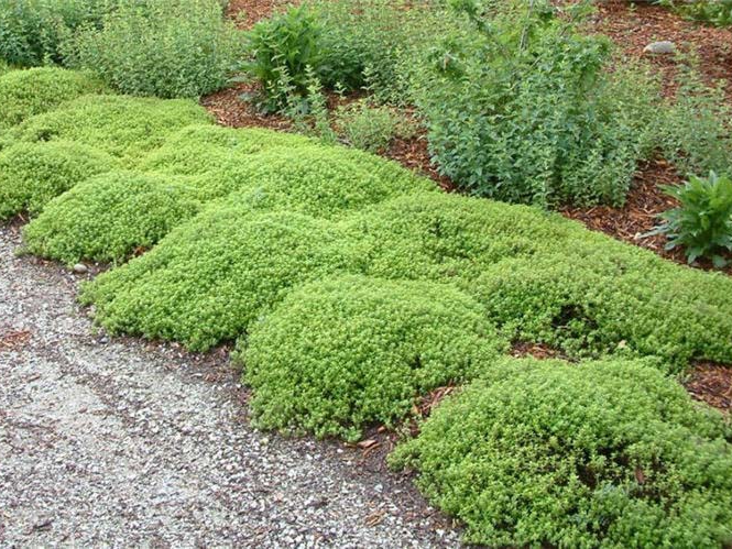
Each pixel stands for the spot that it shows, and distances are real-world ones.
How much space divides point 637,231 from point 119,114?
4.58 meters

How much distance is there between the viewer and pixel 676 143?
6293 mm

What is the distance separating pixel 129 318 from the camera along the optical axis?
5397mm

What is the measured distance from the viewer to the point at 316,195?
6229 millimetres

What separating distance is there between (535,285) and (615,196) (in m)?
1.35

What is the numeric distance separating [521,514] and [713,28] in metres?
6.53

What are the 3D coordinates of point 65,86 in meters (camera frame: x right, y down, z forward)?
(-2.85, -1.78, 8.31)

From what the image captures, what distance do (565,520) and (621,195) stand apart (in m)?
2.96

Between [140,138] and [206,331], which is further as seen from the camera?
[140,138]

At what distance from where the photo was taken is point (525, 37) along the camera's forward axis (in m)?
6.82

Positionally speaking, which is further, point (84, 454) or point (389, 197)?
point (389, 197)

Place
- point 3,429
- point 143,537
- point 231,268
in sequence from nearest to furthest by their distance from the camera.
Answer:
point 143,537
point 3,429
point 231,268

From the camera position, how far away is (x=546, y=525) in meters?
3.71

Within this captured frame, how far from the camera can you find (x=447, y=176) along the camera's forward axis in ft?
21.7

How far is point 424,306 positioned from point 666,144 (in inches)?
105

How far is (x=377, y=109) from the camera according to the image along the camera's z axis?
732cm

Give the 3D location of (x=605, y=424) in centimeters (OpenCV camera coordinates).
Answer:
(111, 69, 405)

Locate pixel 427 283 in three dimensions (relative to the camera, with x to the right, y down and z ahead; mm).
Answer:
(376, 54, 5330)

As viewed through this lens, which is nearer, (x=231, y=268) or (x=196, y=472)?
(x=196, y=472)

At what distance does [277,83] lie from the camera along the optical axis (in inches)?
300

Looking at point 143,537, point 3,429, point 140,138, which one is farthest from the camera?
point 140,138

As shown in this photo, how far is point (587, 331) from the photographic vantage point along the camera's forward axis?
4.87 m

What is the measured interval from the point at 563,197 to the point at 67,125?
4.34 m
